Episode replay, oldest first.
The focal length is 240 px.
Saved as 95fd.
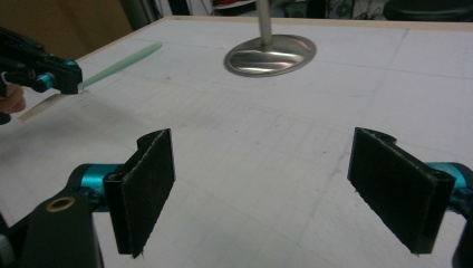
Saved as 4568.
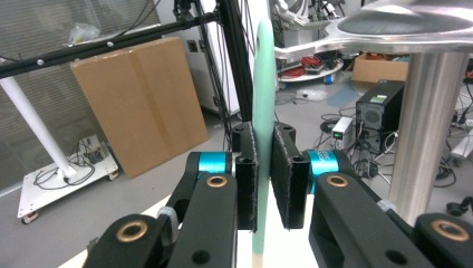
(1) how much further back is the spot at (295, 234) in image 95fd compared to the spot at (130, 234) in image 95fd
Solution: 4.1 inches
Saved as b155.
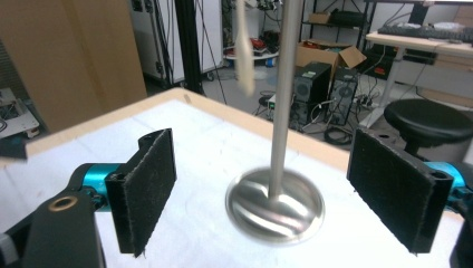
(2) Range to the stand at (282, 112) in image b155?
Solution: 11.0 inches
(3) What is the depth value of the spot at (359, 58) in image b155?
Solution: 95.4 inches
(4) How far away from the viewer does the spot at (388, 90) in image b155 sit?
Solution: 69.2 inches
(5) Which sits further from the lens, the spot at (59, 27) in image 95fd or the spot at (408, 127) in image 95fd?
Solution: the spot at (59, 27) in image 95fd
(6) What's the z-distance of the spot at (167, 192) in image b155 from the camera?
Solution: 3.7 inches
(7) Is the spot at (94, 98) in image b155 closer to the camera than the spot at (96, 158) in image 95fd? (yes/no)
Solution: no
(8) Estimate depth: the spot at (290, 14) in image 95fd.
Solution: 65.2 inches
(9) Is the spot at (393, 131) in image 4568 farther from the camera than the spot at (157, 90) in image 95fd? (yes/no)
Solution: yes
